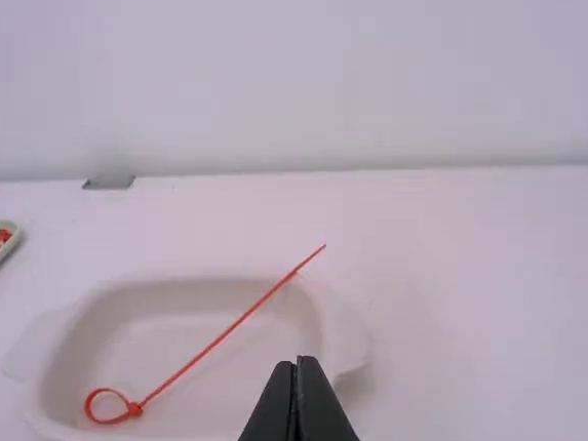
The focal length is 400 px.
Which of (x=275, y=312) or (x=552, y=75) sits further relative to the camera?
(x=552, y=75)

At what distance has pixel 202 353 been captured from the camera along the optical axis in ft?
0.994

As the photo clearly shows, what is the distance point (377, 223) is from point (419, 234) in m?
0.047

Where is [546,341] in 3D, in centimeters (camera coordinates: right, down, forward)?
(19.7, 9.4, 30.8)

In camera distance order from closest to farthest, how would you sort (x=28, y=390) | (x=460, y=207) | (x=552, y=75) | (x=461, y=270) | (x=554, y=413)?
(x=28, y=390)
(x=554, y=413)
(x=461, y=270)
(x=460, y=207)
(x=552, y=75)

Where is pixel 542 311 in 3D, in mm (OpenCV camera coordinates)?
(210, 77, 334)

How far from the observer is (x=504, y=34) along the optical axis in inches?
19.22

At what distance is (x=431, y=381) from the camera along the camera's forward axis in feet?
0.921

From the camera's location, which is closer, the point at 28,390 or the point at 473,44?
the point at 28,390

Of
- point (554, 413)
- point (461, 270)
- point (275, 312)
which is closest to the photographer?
point (554, 413)

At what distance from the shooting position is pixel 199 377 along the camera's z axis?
0.285 m

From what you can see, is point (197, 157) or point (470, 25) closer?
point (470, 25)

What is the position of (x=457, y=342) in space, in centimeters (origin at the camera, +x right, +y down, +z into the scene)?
(12.8, 9.5, 31.0)

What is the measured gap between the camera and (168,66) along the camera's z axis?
1.649ft

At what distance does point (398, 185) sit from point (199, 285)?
0.305m

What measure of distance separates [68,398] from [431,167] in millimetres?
501

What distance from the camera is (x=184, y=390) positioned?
10.91 inches

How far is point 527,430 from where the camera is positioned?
0.249m

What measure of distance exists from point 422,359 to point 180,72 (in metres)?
0.429

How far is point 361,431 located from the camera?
0.824ft

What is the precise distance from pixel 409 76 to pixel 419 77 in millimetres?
12

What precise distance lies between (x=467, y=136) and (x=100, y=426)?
536mm

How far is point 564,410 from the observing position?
259 mm
